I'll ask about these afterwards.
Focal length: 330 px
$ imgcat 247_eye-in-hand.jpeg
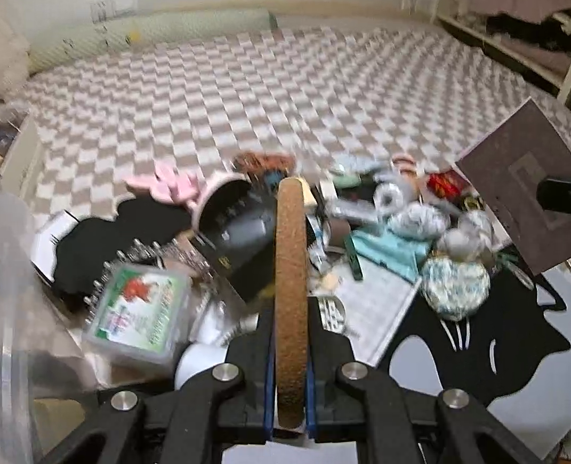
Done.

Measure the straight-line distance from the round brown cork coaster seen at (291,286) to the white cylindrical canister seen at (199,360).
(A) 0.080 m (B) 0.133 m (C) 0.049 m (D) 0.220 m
(D) 0.220 m
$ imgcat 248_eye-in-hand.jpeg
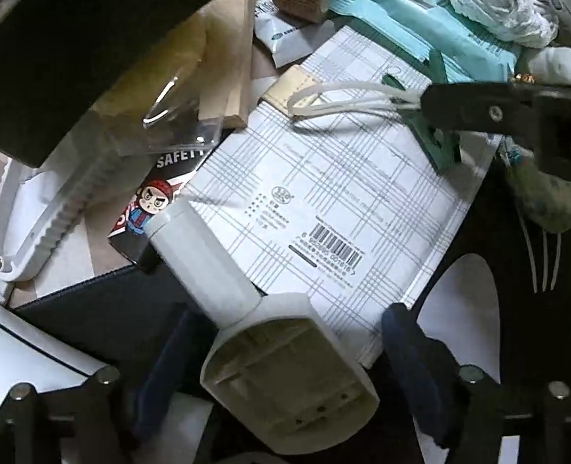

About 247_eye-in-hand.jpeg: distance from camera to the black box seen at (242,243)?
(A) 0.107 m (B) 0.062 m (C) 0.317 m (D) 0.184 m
(C) 0.317 m
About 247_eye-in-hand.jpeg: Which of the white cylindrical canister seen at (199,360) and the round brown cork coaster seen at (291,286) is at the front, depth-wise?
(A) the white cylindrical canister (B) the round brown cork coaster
(B) the round brown cork coaster
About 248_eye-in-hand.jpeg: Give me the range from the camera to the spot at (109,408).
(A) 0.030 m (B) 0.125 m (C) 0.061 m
(C) 0.061 m
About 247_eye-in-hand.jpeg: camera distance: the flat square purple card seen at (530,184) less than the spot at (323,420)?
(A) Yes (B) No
(B) No
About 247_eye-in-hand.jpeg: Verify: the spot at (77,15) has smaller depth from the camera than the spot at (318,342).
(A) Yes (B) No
(B) No
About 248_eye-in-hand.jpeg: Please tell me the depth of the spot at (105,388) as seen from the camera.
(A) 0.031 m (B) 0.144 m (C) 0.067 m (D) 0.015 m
(C) 0.067 m
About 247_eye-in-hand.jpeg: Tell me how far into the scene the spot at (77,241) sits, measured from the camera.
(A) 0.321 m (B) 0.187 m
(A) 0.321 m
